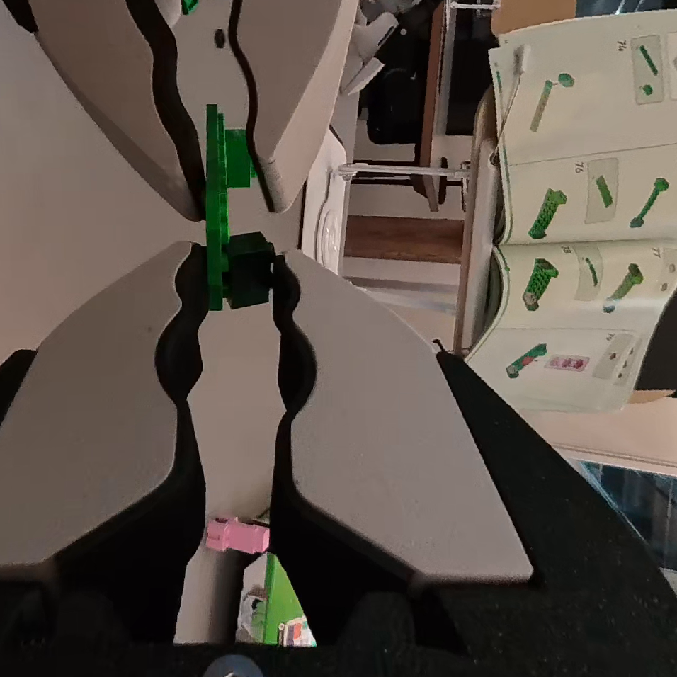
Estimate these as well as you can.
The distance between the lens and the spot at pixel column 530, row 592 is 68 millimetres.
The open instruction booklet near column 605, row 207 sits 527 millimetres from the camera.
The range from the camera to the dark green brick near column 250, row 269 is 129 millimetres.
The depth of the plate near column 214, row 207 is 124 millimetres.
Judging by eye, the spot at pixel column 10, row 413 is 75 millimetres from the camera.
The camera sees the spot at pixel column 610, row 57 at a depth of 500 millimetres.
The spot at pixel column 149, row 85 is at a depth of 112 millimetres.
The distance from the camera to the spot at pixel column 363, row 560 comes out to 69 millimetres.
